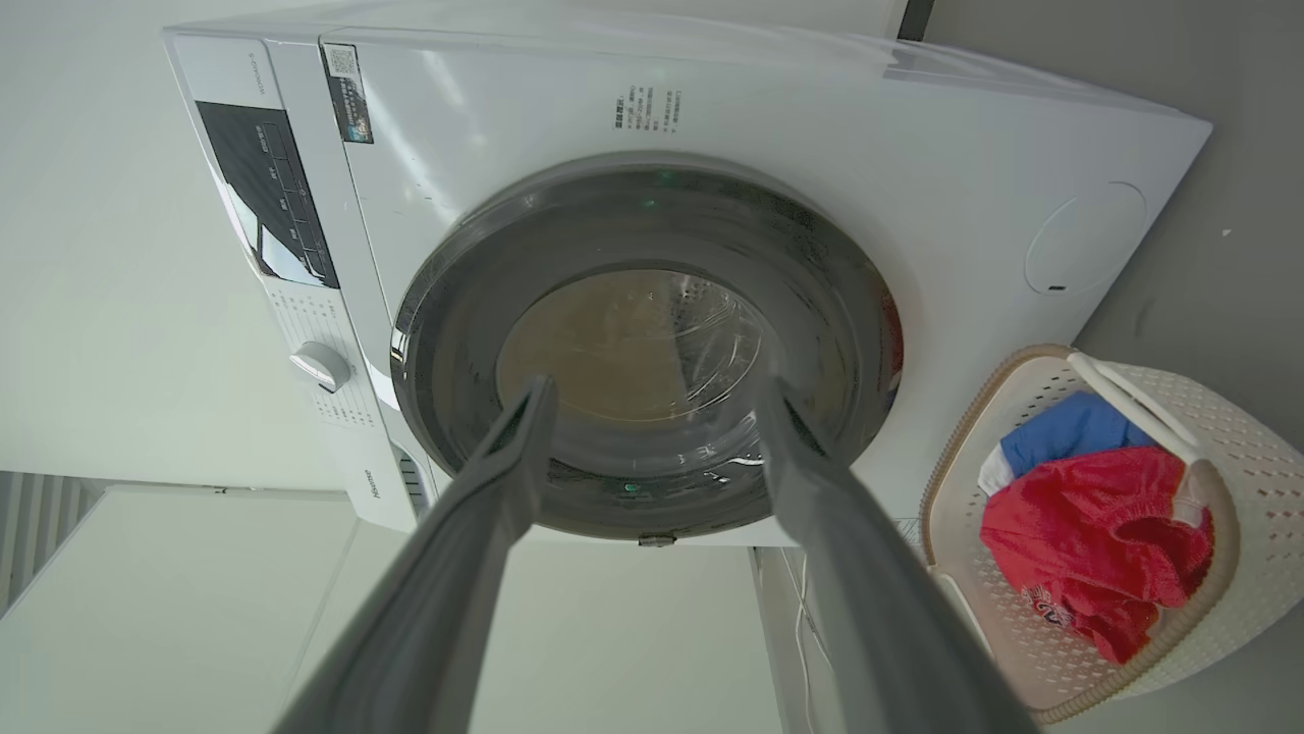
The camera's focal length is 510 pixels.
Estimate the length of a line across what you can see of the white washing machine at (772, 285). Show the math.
Actual size ≈ 80.5 cm
Endpoints: (247, 253), (1095, 306)
Apparent size = √((1095 - 247)² + (306 - 253)²) = 850 px
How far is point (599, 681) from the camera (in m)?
1.197
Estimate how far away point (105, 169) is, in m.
0.893
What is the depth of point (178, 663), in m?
1.096
